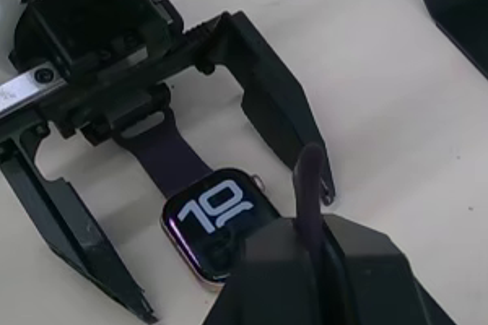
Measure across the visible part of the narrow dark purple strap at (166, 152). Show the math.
Physical span ≈ 1.9 cm
Edge pixels: (144, 167), (184, 140)
Span in the image = √((184 − 144)² + (167 − 140)²) = 48 px
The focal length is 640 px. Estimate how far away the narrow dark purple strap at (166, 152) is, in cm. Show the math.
Distance from the camera = focal length × physical span / span in the image = 640 × 1.9 / 48 = 25.3 cm
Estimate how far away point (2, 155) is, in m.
0.20
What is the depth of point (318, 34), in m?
0.28
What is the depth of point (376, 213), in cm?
20.7
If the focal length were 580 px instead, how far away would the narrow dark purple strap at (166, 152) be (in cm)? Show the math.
Distance from the camera = focal length × physical span / span in the image = 580 × 1.9 / 48 = 23.0 cm
